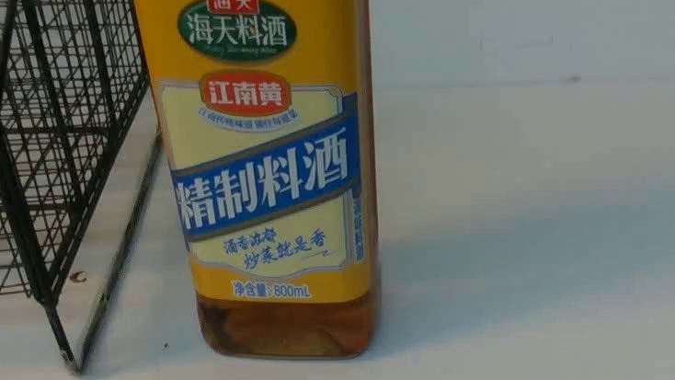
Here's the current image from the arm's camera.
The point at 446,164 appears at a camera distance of 51.0 centimetres.
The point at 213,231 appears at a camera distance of 33.3 centimetres.
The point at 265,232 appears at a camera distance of 33.0 centimetres.
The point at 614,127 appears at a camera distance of 53.8 centimetres.
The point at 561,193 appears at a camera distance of 47.4 centimetres.
